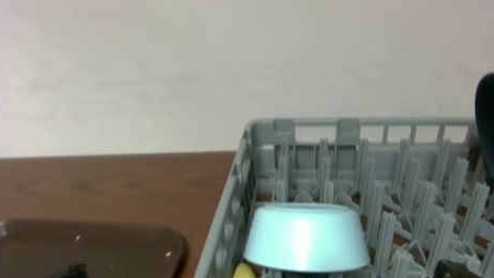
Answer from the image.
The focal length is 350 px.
Operator: Work out how far the white bowl at (305, 236) is from the camera's viewpoint. (in cm) Just the number.
Robot: 28.3
Operator: Check the length of the white bowl at (305, 236). (in cm) Just the number.
Robot: 10.1
Operator: With the gripper opened to 9 cm, will the white bowl at (305, 236) fit between the fingers? Return a boolean.
Robot: true
